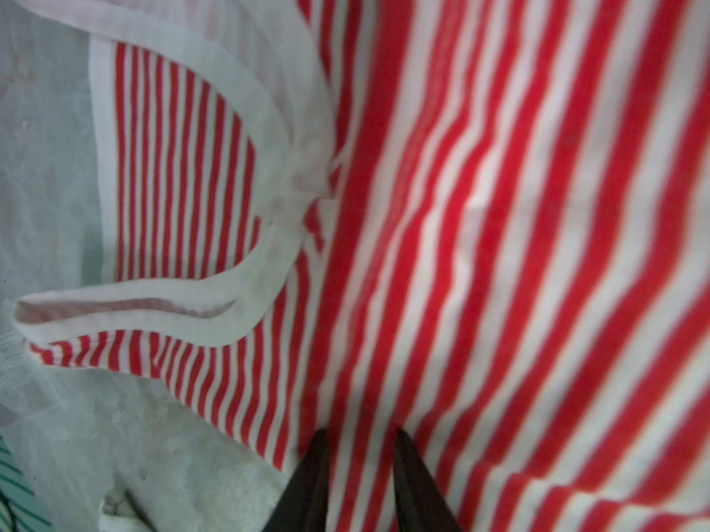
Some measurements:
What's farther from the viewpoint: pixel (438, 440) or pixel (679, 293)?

pixel (438, 440)

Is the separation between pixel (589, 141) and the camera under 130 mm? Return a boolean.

true

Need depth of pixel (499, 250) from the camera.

76 mm

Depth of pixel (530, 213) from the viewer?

70 mm

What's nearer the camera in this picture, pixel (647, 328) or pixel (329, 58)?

pixel (647, 328)

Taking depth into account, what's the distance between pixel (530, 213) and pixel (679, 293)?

33 mm

